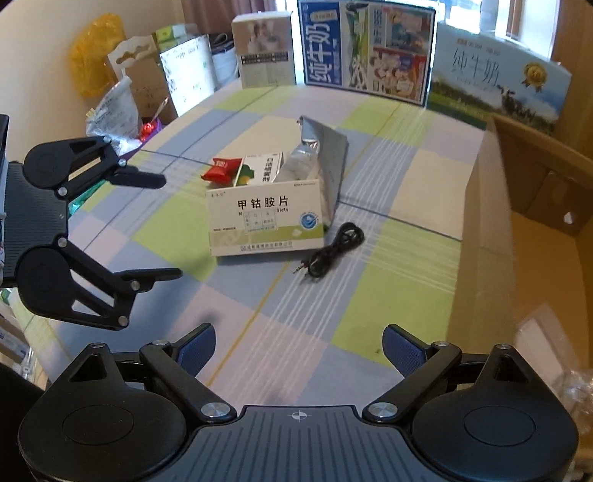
What's the range from the camera to the milk cartons at (364, 48)?
18.9 in

What's the range from the camera to point (480, 273)?
7.4 in

What's the range from the camera to point (262, 231)?
11.6 in

What's the range from the camera to point (234, 340)?
9.9 in

What's the range from the camera to point (220, 378)?
9.0 in

What's the range from the camera to point (389, 58)?
18.6 in

